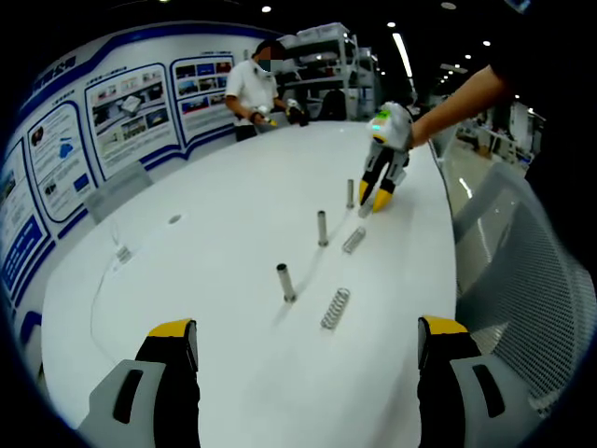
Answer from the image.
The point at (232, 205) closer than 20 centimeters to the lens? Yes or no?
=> No.
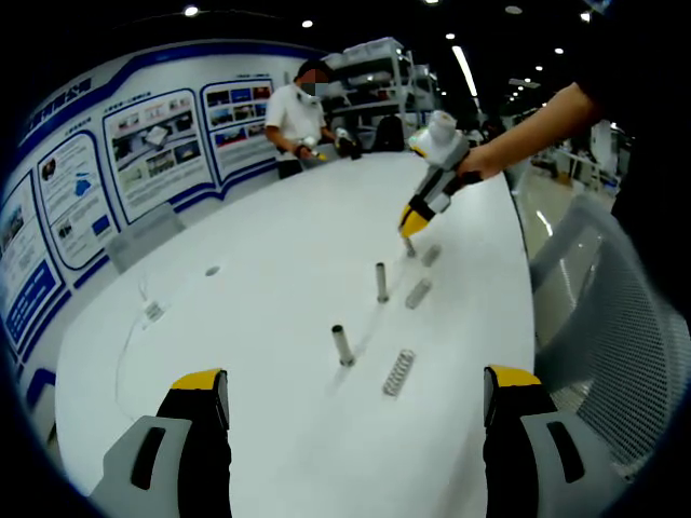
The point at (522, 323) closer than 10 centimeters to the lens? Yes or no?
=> No.
